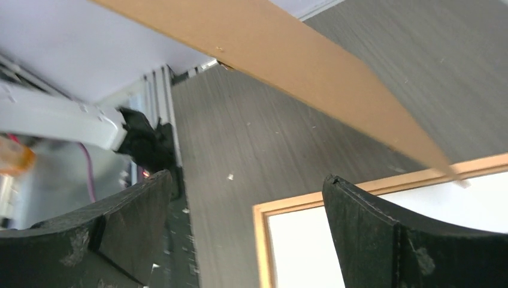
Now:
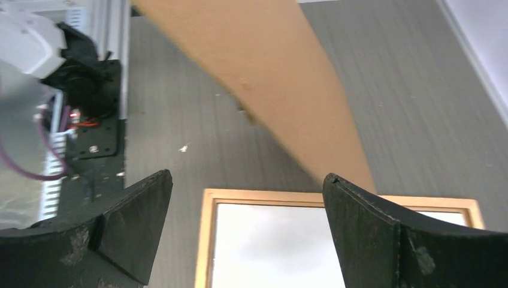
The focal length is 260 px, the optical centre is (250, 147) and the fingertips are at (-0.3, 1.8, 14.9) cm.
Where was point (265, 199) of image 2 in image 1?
[310, 201]
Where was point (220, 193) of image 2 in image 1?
[267, 206]
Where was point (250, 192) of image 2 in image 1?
[295, 199]
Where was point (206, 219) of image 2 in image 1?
[260, 232]
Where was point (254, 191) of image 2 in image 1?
[298, 196]
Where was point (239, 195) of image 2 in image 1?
[285, 204]
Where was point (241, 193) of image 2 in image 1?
[286, 202]
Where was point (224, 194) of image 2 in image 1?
[271, 207]
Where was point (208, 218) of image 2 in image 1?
[261, 230]
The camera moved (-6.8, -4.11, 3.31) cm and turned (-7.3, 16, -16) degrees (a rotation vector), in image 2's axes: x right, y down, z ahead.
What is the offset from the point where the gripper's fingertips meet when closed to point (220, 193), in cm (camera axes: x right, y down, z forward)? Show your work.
Same point in image 1: (267, 206)
Lens distortion: small
Without the rotation = (267, 206) rotated by (7.3, -16, 16) degrees = (182, 166)
Shift in x = 182 - 220 = -38 px
Pixels from centre = 182 - 250 = -68 px
Depth = (focal length × move right - pixels from centre × move ahead) / shift = (260 × (-6.8) - (-68) × 3.31) / (-38) = (-1768 - (-225.08)) / (-38) = -1542.92 / (-38) = 40.6 cm
Right of the camera = (x - centre x) × depth / focal length = (220 - 250) × 40.6 / 260 = -4.7 cm
Down from the camera = (y - centre y) × depth / focal length = (193 - 147) × 40.6 / 260 = 7.2 cm
Offset = (right, down, depth) - fingertips = (-4.7, 7.2, 40.6) - (-0.3, 1.8, 14.9) = (-4.4, 5.4, 25.7) cm
Would the fingertips close on that exact spot? no
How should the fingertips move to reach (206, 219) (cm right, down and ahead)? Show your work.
Same point in image 1: (260, 232)
Lens distortion: small
Without the rotation = (260, 232) rotated by (7.3, -16, 16) degrees = (168, 189)
Shift in x = 168 - 206 = -38 px
Pixels from centre = 168 - 250 = -82 px
Depth = (focal length × move right - pixels from centre × move ahead) / shift = (260 × (-6.8) - (-82) × 3.31) / (-38) = (-1768 - (-271.42)) / (-38) = -1496.58 / (-38) = 39.4 cm
Right of the camera ≈ -6.7 cm
Down from the camera ≈ 11.1 cm
Offset = (right, down, depth) - fingertips = (-6.7, 11.1, 39.4) - (-0.3, 1.8, 14.9) = (-6.4, 9.3, 24.5) cm
Would the fingertips close on that exact spot? no
